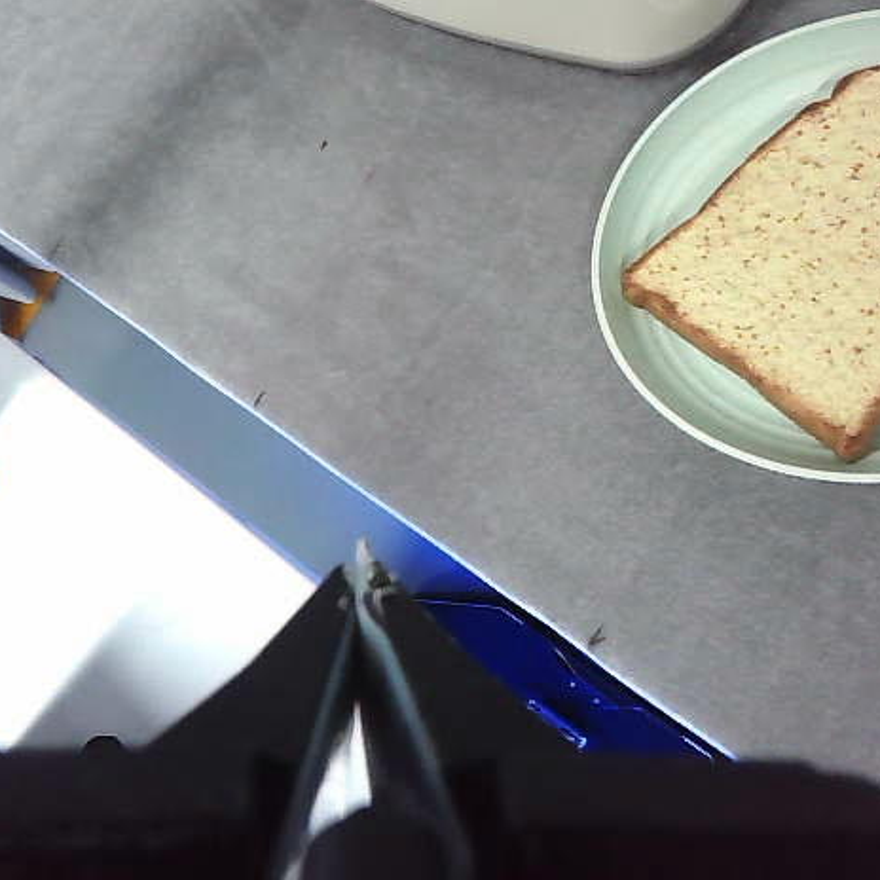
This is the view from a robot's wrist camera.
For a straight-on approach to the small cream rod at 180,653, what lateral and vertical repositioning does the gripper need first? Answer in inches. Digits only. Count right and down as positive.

Not in the image.

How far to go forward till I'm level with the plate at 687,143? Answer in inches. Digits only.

11.1

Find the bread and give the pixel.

818,238

